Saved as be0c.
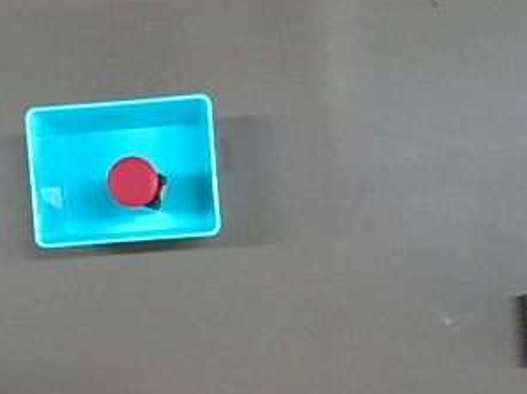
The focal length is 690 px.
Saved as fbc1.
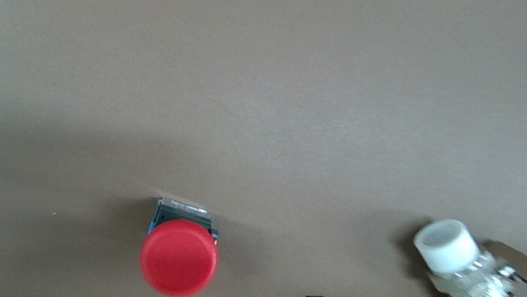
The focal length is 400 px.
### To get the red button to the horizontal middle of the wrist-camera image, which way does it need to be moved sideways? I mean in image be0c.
right

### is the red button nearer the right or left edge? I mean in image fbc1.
left

